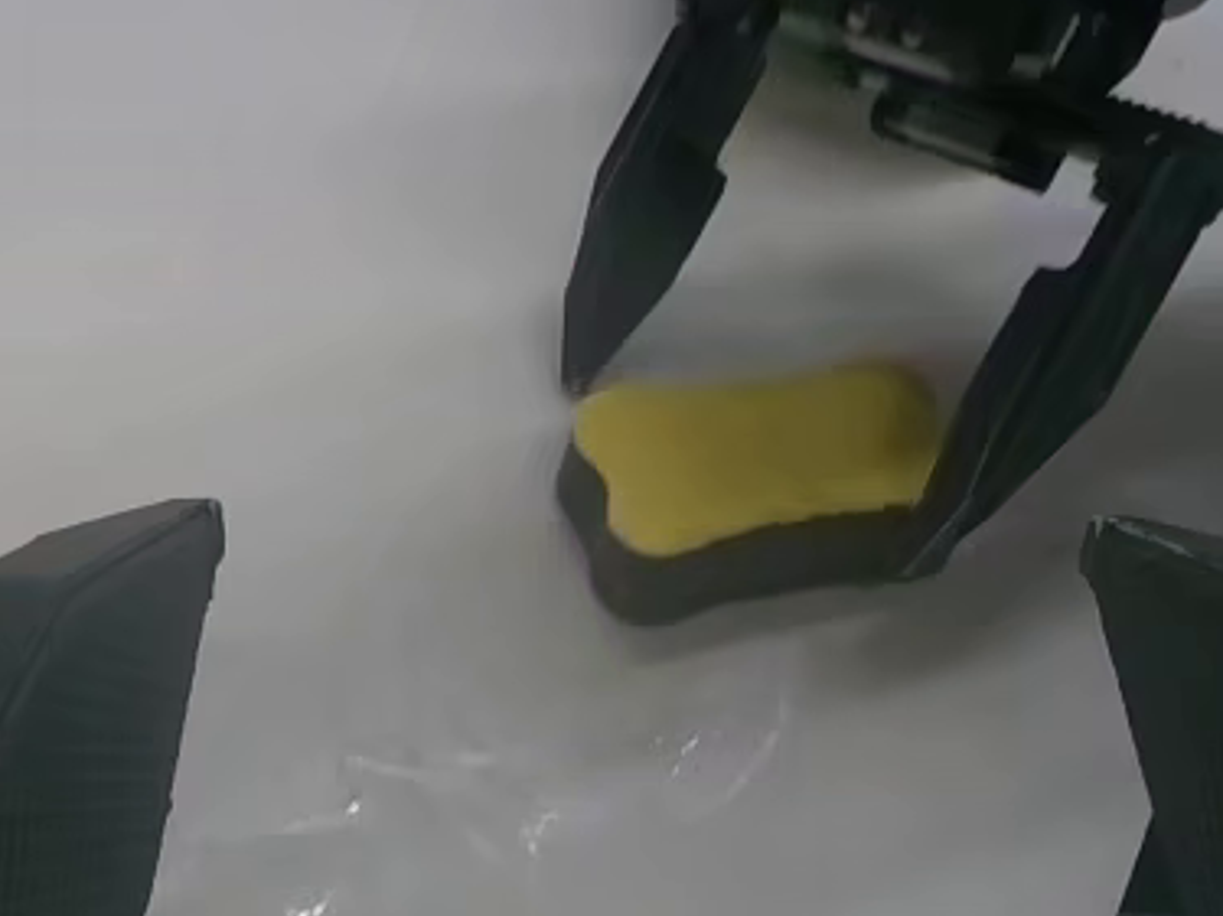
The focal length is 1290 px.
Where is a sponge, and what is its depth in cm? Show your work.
Position in the image: (712, 493)
Edges: (567, 512), (927, 477)
Span in the image = sqrt((927 - 567)^2 + (512 - 477)^2) = 362 px
Physical span: about 5.9 cm
Distance = focal length * physical span / span in the image = 1290 * 5.9 / 362 = 21.0 cm
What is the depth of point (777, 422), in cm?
21.3
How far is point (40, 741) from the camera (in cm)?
6.8
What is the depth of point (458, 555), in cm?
21.1
